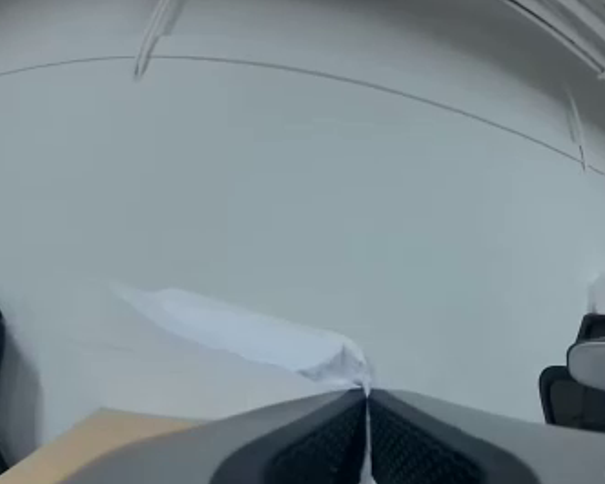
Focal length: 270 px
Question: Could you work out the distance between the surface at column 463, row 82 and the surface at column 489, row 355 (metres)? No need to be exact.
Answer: 1.48 metres

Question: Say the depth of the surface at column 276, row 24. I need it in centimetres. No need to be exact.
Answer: 119 centimetres

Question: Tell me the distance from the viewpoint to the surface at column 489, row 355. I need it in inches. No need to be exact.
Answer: 38 inches

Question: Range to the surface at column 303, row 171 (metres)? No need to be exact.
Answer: 1.04 metres

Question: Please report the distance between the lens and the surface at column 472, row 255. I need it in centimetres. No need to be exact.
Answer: 105 centimetres

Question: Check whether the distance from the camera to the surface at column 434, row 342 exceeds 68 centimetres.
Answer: yes

